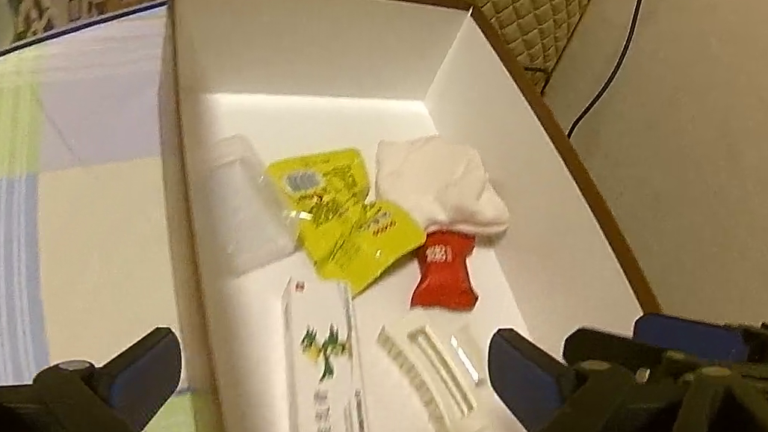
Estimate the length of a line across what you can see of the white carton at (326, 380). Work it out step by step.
Physical span ≈ 4.3 cm
Edge pixels: (286, 384), (362, 378)
Apparent span = √((362 - 286)² + (384 - 378)²) = 76 px
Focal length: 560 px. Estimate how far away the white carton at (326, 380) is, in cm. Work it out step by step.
Depth = focal length × physical span / apparent span = 560 × 4.3 / 76 = 31.7 cm
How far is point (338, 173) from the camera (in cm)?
41.6
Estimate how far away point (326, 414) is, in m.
0.289
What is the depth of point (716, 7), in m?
0.597
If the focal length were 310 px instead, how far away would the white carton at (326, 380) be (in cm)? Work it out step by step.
Depth = focal length × physical span / apparent span = 310 × 4.3 / 76 = 17.5 cm
